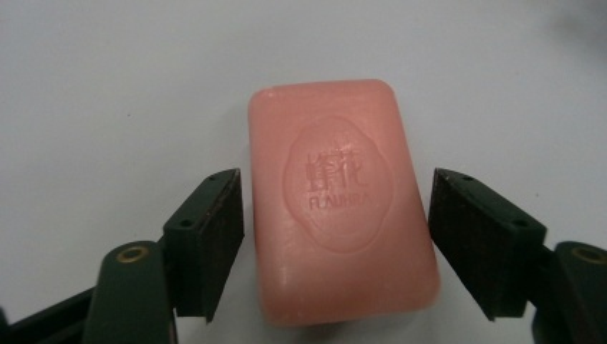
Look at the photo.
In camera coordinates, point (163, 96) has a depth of 14 centimetres.
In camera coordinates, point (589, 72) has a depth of 14 centimetres.
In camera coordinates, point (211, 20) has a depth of 15 centimetres.
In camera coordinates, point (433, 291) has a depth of 9 centimetres.
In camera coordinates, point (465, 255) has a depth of 8 centimetres.
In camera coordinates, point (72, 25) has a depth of 15 centimetres.
